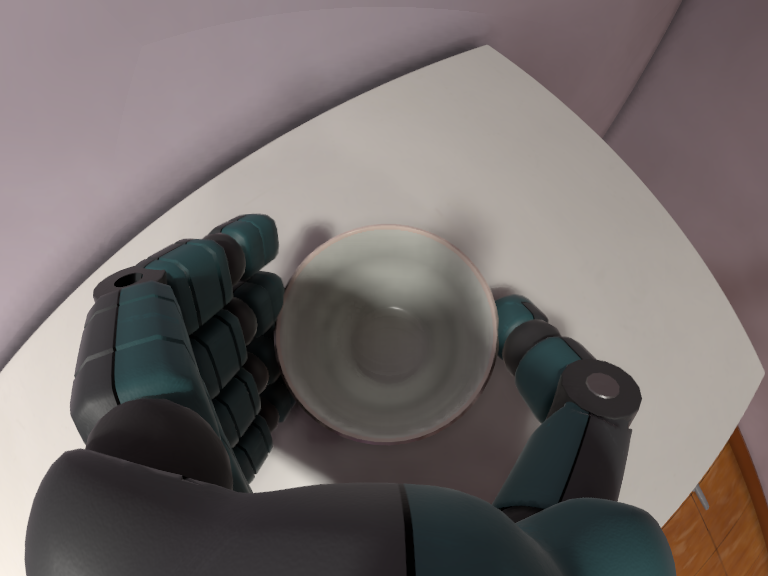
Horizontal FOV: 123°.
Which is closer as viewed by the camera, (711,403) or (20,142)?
(20,142)

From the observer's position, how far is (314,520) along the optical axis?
27 millimetres

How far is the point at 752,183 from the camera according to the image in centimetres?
49.2

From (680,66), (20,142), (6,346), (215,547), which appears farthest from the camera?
(680,66)

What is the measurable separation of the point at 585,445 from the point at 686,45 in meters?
0.933

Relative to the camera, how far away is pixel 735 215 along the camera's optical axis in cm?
58.1

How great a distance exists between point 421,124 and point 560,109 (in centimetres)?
13.1

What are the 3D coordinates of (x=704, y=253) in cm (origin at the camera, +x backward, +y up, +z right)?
(-73.6, 9.9, 92.3)

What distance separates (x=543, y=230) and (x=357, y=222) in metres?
0.129

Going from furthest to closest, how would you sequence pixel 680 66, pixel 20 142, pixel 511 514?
pixel 680 66, pixel 20 142, pixel 511 514

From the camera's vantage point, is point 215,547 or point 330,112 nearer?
point 215,547

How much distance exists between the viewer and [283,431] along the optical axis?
0.198 m

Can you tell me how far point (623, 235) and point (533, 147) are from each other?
0.323ft

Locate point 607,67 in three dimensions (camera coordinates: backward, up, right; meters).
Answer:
(-0.504, 0.426, 0.432)

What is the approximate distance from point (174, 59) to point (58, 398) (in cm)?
28.4

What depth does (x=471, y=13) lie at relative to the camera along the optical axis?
266 mm

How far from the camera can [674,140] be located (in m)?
0.654

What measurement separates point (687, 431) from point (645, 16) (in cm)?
69.6

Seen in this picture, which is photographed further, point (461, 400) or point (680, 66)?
point (680, 66)

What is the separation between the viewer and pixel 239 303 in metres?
0.139

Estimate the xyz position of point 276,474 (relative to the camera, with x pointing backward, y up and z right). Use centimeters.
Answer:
(-19.0, -11.3, -6.5)

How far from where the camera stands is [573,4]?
1.010 feet

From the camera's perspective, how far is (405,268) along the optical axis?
201 mm
